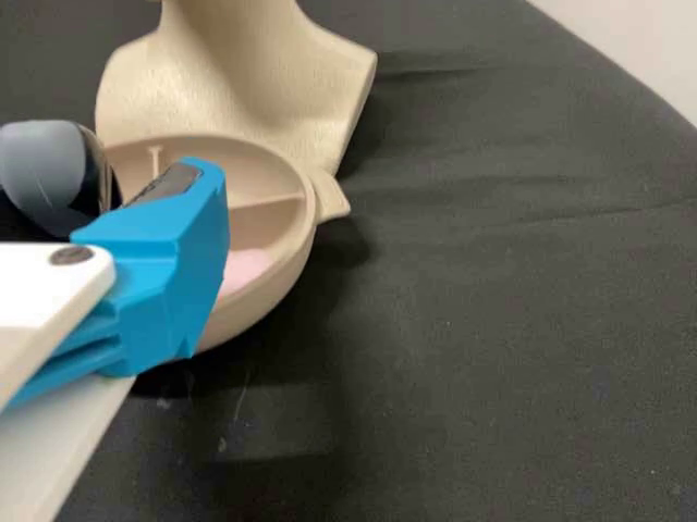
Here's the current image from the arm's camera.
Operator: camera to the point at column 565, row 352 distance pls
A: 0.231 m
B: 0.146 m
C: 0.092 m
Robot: A
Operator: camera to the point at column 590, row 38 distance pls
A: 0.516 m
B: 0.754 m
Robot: A
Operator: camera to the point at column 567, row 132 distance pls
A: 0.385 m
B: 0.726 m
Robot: A
